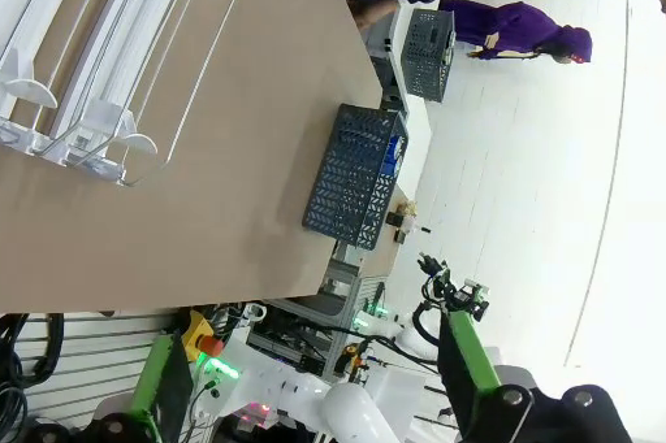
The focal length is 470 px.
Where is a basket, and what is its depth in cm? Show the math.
Pixel: (351, 192)
Edges: (337, 238), (379, 111)
Size in the image = sqrt((379 - 337)^2 + (238 - 111)^2) = 134 px
Real size: about 26.6 cm
Distance = focal length * real size / size in the image = 470 * 26.6 / 134 = 93.3 cm
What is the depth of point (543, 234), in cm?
400.5
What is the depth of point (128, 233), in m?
0.485
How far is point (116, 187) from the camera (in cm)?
44.8
